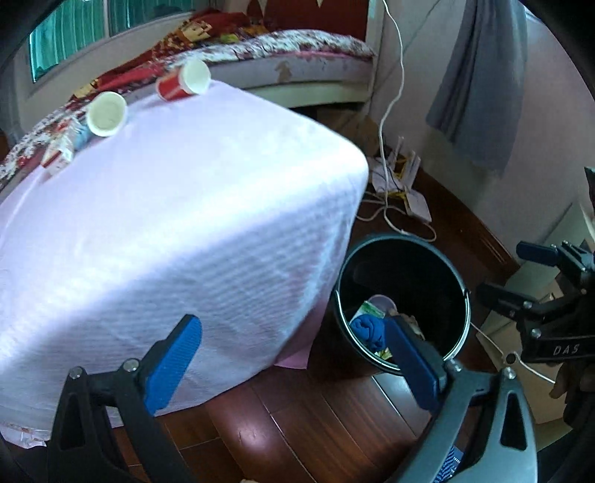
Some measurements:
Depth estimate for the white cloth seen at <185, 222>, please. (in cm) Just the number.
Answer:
12.1
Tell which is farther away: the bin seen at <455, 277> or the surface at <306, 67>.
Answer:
surface at <306, 67>
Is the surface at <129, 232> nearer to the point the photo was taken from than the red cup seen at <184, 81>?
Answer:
yes
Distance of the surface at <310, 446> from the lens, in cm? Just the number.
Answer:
35.6
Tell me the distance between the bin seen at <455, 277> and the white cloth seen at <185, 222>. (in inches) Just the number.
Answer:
15.9
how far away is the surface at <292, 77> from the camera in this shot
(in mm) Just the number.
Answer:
590
